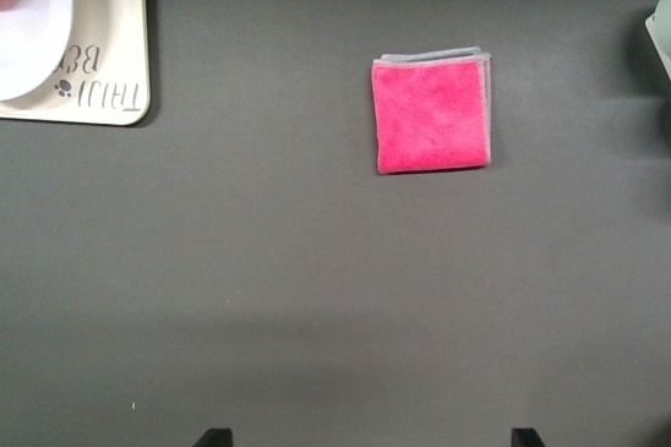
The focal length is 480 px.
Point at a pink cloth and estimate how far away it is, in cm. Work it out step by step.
Location: (432, 97)
Edge pixels: (429, 55), (437, 169)
Span in the image = √((437 − 429)² + (169 − 55)²) = 114 px
Actual span ≈ 12.0 cm
Depth = focal length × actual span ÷ span in the image = 480 × 12.0 ÷ 114 = 50.5 cm
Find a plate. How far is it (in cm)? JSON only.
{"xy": [36, 9], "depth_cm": 53.0}
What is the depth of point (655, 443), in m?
0.568
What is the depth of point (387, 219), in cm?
54.4
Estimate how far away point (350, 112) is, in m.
0.523
